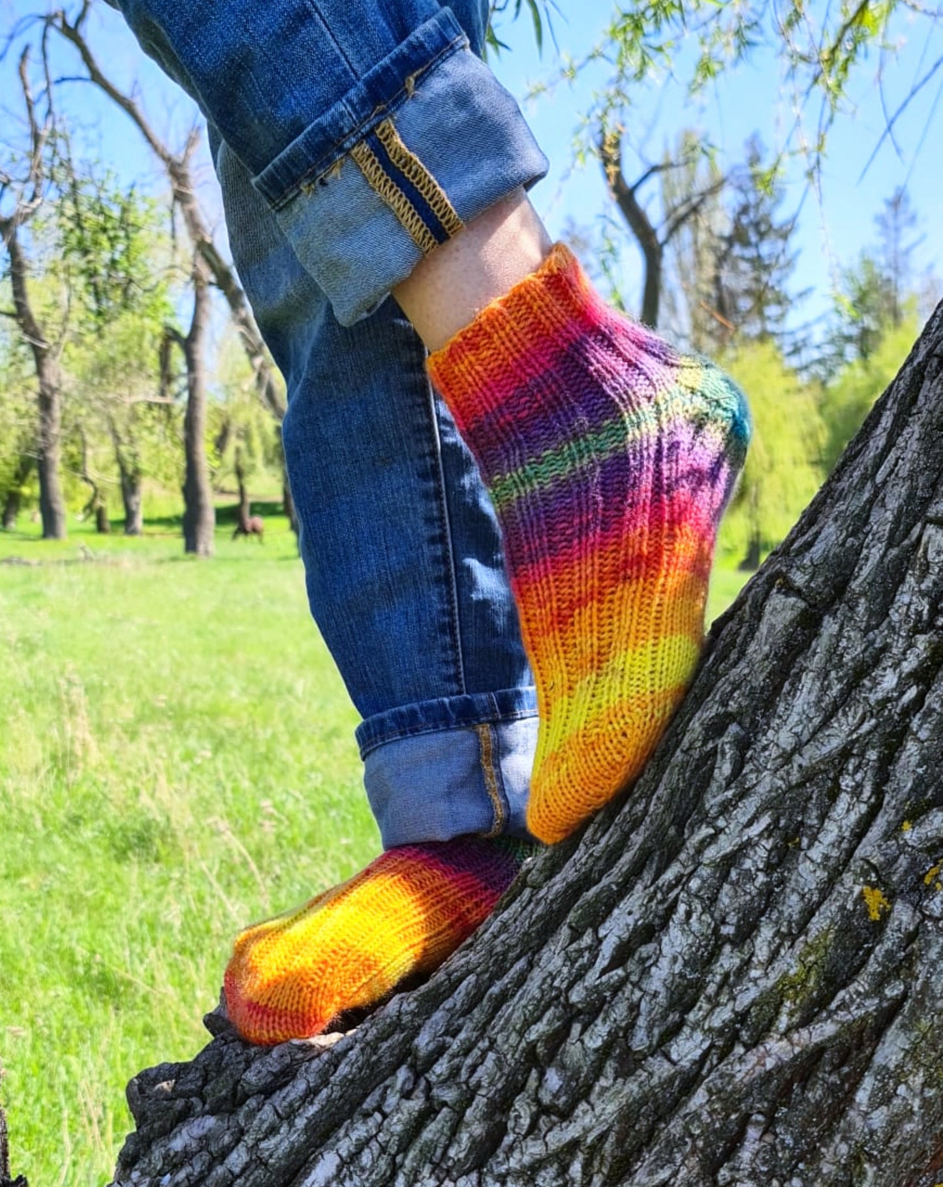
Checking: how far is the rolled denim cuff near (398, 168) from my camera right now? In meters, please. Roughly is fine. The depth is 0.78 m.
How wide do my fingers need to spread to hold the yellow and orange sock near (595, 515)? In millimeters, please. 110 mm, roughly.
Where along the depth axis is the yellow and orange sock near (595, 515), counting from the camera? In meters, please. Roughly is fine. Around 0.78 m.
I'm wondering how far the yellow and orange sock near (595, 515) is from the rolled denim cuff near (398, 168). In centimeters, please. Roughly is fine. 20 cm or so.
